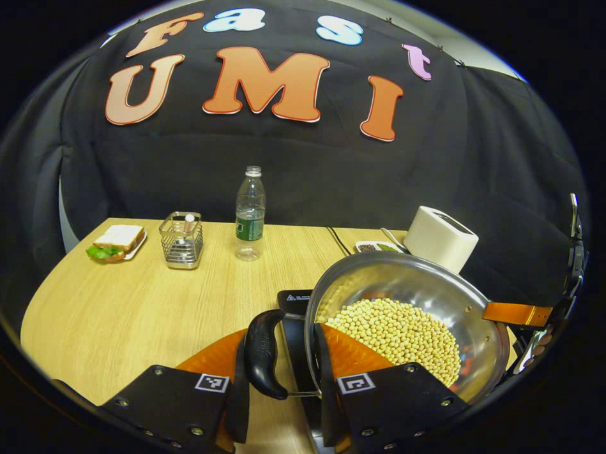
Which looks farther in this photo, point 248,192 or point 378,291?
point 248,192

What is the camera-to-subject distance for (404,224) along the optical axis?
86.9 centimetres

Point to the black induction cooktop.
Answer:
[292, 301]

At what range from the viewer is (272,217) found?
71.6cm

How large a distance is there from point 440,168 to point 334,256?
691 mm

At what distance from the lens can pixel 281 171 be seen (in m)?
0.64

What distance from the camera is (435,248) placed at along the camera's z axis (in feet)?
1.49

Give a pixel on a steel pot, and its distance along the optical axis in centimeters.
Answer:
(416, 285), 24.5 centimeters

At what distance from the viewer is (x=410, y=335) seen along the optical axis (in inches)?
7.46

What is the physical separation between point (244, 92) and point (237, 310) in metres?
0.64

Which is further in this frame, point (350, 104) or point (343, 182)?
point (343, 182)

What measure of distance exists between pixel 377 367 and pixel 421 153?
84.7cm

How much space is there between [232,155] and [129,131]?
39.2 cm

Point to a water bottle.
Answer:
(249, 213)

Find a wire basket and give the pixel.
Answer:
[181,240]

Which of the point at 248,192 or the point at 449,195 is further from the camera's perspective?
the point at 449,195

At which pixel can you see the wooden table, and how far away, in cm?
(128, 311), 21.7 cm

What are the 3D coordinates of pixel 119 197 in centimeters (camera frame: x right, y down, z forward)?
(-67.6, -13.5, 52.4)

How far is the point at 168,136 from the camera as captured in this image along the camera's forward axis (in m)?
0.48

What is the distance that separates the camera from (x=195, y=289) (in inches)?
12.37

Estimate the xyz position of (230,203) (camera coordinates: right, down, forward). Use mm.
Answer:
(-244, -94, 658)

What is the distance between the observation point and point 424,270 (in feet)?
0.79

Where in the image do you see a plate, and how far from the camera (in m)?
(135,250), 0.345 m
